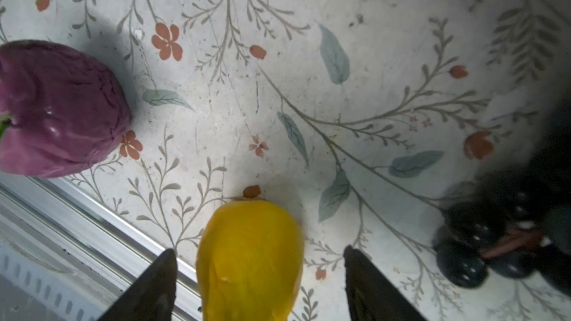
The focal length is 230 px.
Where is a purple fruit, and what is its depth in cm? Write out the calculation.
Pixel: (47, 107)
Edge pixels: (35, 176), (57, 43)
Size in pixels = √((57 - 35)² + (176 - 43)²) = 135 px
Real size ≈ 5.5 cm
Distance from the camera = focal length × real size / size in pixels = 230 × 5.5 / 135 = 9.4 cm
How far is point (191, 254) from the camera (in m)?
0.154
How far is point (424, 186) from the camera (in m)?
0.114
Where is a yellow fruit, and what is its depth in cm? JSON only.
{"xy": [251, 265], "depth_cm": 9.1}
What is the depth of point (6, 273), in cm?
20.3
